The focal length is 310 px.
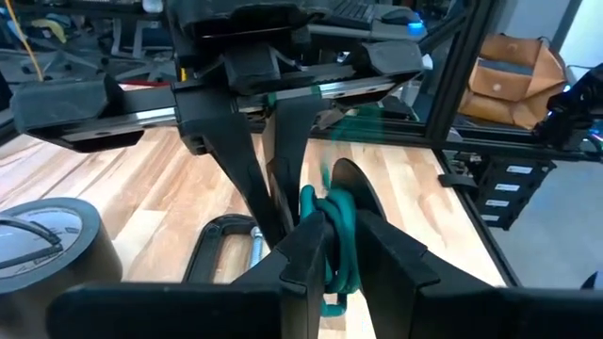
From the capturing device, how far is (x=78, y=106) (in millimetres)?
118

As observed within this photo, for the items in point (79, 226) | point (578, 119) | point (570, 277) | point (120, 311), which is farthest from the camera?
point (570, 277)

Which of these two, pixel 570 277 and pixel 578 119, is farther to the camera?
pixel 570 277

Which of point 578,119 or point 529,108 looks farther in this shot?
point 529,108

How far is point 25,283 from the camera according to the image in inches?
8.72

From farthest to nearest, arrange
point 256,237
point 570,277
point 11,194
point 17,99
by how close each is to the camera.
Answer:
point 570,277, point 11,194, point 256,237, point 17,99

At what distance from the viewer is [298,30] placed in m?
0.14

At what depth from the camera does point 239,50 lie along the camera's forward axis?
0.438 ft

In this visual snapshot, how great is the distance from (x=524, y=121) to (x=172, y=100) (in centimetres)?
151.0

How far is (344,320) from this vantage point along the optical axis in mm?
292

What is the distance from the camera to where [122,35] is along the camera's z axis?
7.874 ft

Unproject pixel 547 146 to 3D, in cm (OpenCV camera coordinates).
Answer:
(46.6, -5.0, 57.7)

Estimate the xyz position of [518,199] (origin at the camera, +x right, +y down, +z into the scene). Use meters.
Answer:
(0.438, 0.054, 0.617)

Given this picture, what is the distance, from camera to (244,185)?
142mm

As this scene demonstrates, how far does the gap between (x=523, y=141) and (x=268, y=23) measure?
65.8 centimetres

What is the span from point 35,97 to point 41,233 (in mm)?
190

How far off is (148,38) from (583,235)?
3061mm

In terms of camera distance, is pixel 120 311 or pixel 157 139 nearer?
pixel 120 311

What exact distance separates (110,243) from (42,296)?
70 millimetres

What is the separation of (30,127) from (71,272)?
0.18m

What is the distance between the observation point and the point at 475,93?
1341 mm

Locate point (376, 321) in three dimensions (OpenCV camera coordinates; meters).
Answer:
(0.019, 0.039, 0.080)

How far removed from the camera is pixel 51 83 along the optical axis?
0.12 metres
